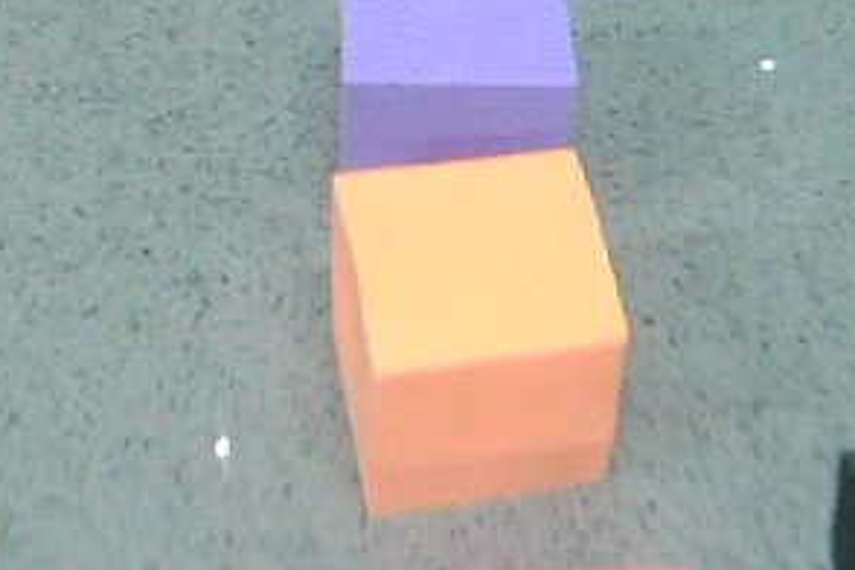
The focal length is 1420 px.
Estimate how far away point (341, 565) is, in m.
0.337
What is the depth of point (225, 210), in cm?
40.9
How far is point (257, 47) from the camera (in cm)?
45.3
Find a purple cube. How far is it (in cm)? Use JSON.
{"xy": [458, 65], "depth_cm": 36.5}
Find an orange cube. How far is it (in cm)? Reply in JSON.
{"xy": [478, 312], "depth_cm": 31.0}
